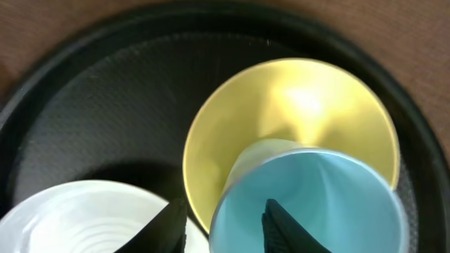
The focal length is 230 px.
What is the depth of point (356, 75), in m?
0.159
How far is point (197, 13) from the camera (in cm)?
15.9
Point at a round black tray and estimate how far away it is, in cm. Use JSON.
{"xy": [102, 107], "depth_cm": 17.3}
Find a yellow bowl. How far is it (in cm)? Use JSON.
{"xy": [294, 99], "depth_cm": 15.4}
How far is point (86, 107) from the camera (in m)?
0.173
